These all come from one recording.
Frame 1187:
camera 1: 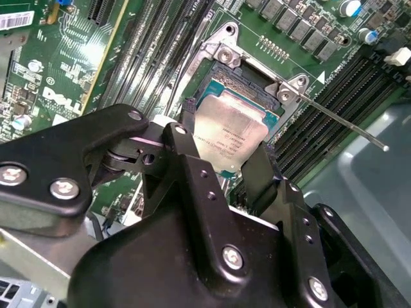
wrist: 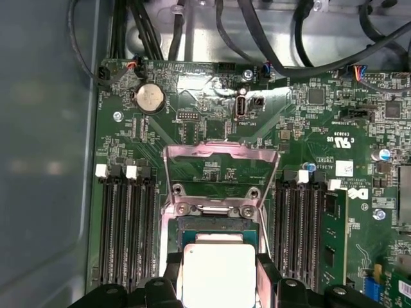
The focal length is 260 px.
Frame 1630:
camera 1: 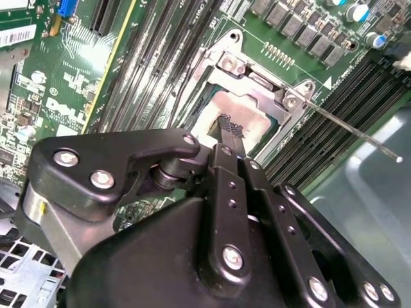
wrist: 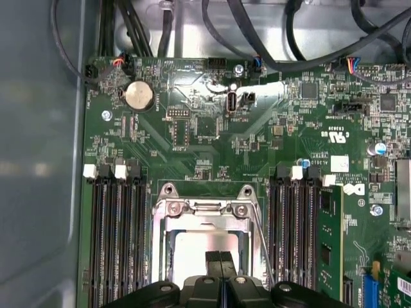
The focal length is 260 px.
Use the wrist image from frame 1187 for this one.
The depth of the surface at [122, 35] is 8.1 in.
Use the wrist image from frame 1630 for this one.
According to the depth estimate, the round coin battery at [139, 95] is 7.0 in from the camera.
